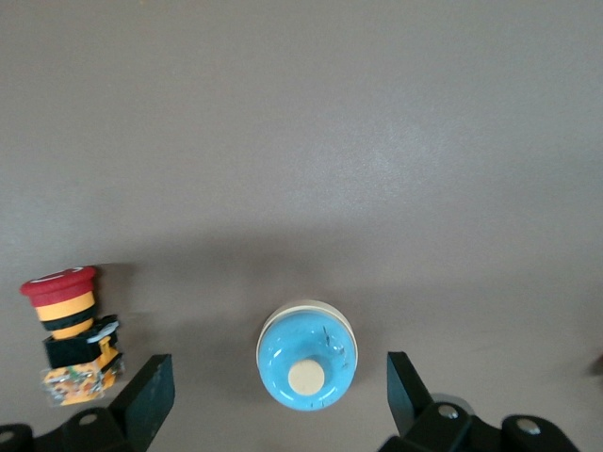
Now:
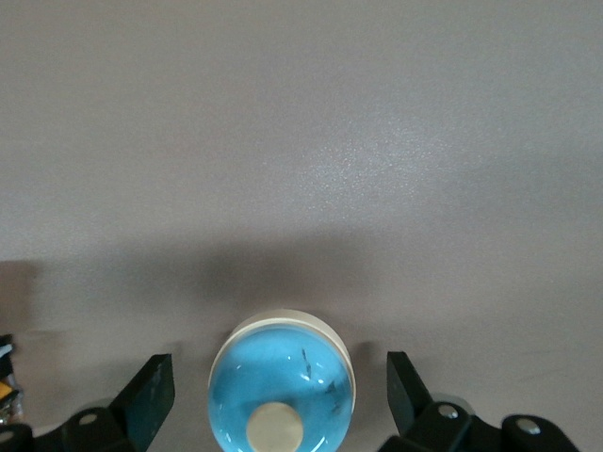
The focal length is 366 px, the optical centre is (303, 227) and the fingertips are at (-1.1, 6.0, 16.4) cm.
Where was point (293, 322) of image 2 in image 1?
[314, 308]
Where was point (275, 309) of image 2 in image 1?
[301, 299]
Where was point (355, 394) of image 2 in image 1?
[357, 355]
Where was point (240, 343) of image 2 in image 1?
[279, 322]
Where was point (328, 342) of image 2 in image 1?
[338, 321]
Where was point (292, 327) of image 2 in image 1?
[314, 311]
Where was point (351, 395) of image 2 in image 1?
[355, 356]
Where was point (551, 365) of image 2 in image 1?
[494, 341]
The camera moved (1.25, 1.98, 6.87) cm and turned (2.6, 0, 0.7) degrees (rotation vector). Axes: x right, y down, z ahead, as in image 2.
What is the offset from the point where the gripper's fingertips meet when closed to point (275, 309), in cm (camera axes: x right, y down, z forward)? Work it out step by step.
Match in image 1: (301, 299)
Lens distortion: small
With the camera's turn undone = (301, 299) rotated by (-2.6, 0, -0.7) degrees = (302, 316)
Disparity in x = 302 − 275 = 27 px
Pixels from centre = 302 − 303 = -1 px
Depth = (focal length × move right − pixels from centre × move ahead) / disparity = (366 × 1.25 − (-1) × 6.87) / 27 = (457.5 − (-6.87)) / 27 = 464.37 / 27 = 17.2 cm
Right of the camera = (x − centre x) × depth / focal length = (275 − 303) × 17.2 / 366 = -1.3 cm
Down from the camera = (y − centre y) × depth / focal length = (309 − 227) × 17.2 / 366 = 3.9 cm
From the fingertips = (right, down, depth) − fingertips = (-1.3, 3.9, 17.2) − (-1.1, 6.0, 16.4) = (-0.2, -2.1, 0.8) cm
Between the fingers? no
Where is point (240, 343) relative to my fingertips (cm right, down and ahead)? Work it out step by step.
Match in image 1: (279, 322)
Lens distortion: small
With the camera's turn undone = (279, 322) rotated by (-2.6, 0, -0.7) degrees = (280, 340)
Disparity in x = 280 − 240 = 40 px
Pixels from centre = 280 − 303 = -23 px
Depth = (focal length × move right − pixels from centre × move ahead) / disparity = (366 × 1.25 − (-23) × 6.87) / 40 = (457.5 − (-158.01)) / 40 = 615.51 / 40 = 15.4 cm
Right of the camera = (x − centre x) × depth / focal length = (240 − 303) × 15.4 / 366 = -2.7 cm
Down from the camera = (y − centre y) × depth / focal length = (343 − 227) × 15.4 / 366 = 4.9 cm
From the fingertips = (right, down, depth) − fingertips = (-2.7, 4.9, 15.4) − (-1.1, 6.0, 16.4) = (-1.6, -1.1, -1.0) cm
Between the fingers? maybe
